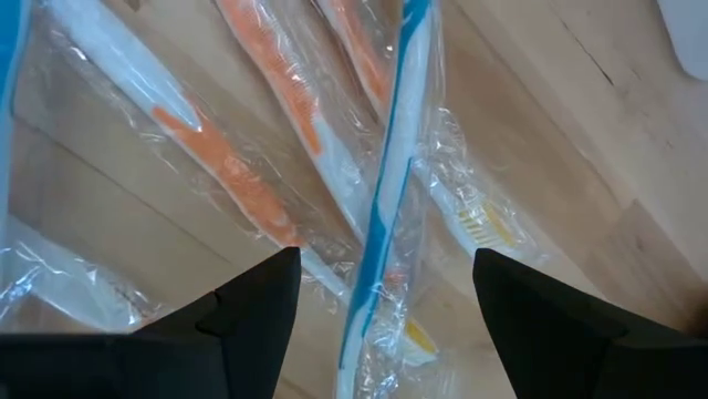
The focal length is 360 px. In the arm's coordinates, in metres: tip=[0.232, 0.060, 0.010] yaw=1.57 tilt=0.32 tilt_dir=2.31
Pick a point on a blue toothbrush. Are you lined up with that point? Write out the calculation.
Blue toothbrush: pixel (386, 176)
Where the gripper would land: (383, 257)
Gap right in the image ≈ 0.001 m
Gap up in the image ≈ 0.025 m
Image right, in the arm's axes = (cos(yaw), sin(yaw)) = (cos(1.57), sin(1.57)) = (0.001, 1.000)
Image up, in the arm's axes = (-sin(yaw), cos(yaw)) = (-1.000, 0.001)
Move = gap right * image right + gap up * image up = 0.001 * (0.001, 1.000) + 0.025 * (-1.000, 0.001) = (-0.025, 0.001) m
Goal = tip + move = (0.232, 0.060) + (-0.025, 0.001) = (0.207, 0.061) m
Length of the move = sqrt((-0.025)^2 + 0.001^2) = 0.025 m
Lined up (within 0.02 m)? 0.025 >= 0.02, so no
